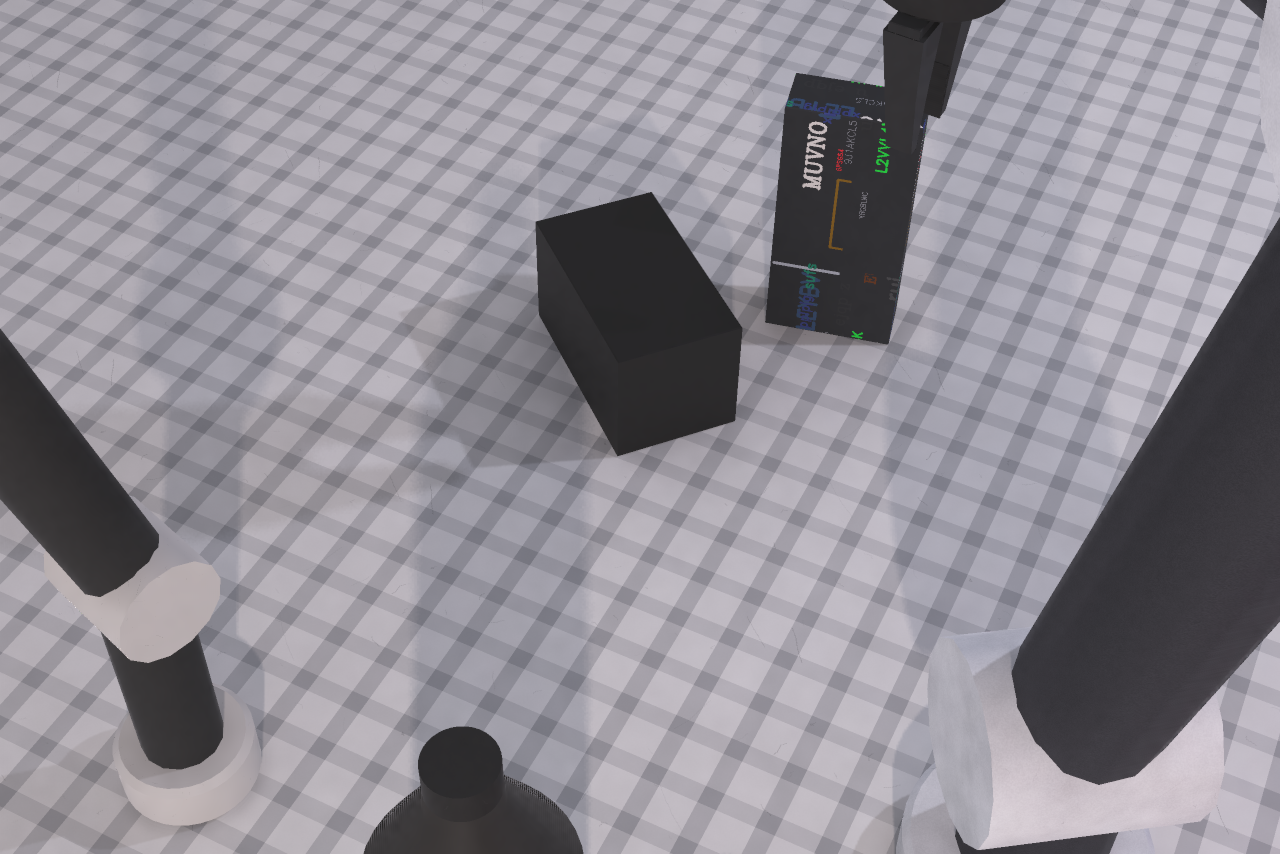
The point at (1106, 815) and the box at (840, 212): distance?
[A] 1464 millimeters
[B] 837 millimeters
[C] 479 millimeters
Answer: C
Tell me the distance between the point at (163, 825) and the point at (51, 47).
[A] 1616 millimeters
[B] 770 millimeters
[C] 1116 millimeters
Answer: B
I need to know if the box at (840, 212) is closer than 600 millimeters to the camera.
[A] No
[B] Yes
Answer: A
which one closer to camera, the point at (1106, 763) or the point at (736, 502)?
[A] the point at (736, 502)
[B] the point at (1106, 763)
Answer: B
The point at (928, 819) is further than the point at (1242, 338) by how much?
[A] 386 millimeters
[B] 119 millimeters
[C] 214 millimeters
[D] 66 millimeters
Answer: A
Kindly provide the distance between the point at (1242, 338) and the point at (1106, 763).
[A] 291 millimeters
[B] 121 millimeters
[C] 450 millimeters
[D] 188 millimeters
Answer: A
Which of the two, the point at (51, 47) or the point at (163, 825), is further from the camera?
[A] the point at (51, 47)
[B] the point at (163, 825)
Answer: A
